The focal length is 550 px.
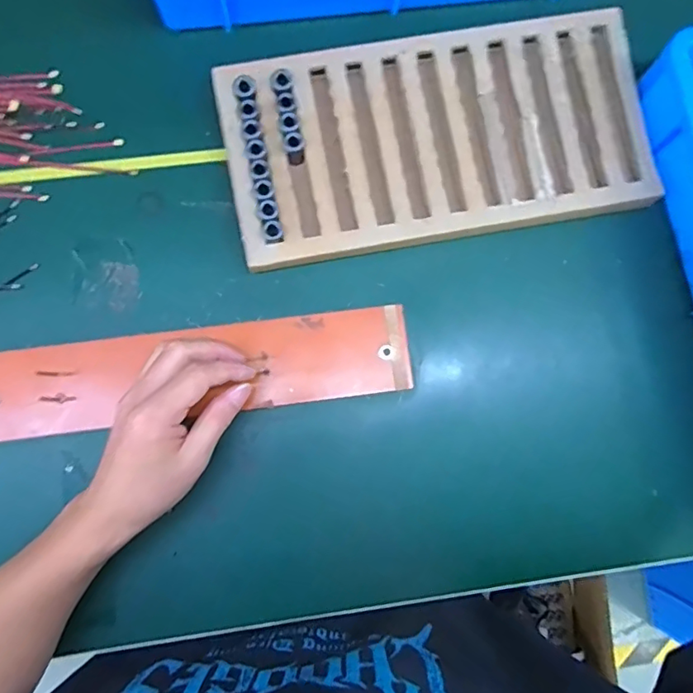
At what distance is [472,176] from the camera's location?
0.467 meters

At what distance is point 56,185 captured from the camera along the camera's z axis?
459 millimetres

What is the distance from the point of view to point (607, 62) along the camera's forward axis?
49.2cm

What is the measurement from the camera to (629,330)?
0.492 metres

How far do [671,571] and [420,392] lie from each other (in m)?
0.902

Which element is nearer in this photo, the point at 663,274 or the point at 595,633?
the point at 663,274

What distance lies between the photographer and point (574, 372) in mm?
487

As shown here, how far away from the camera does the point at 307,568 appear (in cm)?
43.9

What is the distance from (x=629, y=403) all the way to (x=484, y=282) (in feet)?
0.546

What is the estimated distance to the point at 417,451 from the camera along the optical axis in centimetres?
46.3

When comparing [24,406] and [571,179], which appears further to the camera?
[571,179]

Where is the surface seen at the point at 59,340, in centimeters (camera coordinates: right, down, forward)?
(-23.7, -0.5, 44.4)

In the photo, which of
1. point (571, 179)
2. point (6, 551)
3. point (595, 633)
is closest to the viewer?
point (6, 551)

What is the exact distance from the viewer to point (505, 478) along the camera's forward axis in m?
0.475

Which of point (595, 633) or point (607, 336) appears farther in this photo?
point (595, 633)

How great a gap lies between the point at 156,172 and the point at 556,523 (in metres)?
0.457

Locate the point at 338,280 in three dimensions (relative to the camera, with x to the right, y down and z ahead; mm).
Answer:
(-7, -56, 468)

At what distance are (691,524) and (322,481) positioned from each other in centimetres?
31.5

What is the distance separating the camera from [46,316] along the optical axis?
1.457ft

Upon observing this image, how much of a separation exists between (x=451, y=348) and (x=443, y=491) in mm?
122

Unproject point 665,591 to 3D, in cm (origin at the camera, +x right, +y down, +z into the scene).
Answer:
(60.9, 46.9, 105.9)

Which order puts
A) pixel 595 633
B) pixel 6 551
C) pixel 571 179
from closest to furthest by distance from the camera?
pixel 6 551 → pixel 571 179 → pixel 595 633

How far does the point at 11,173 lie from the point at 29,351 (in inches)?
5.98
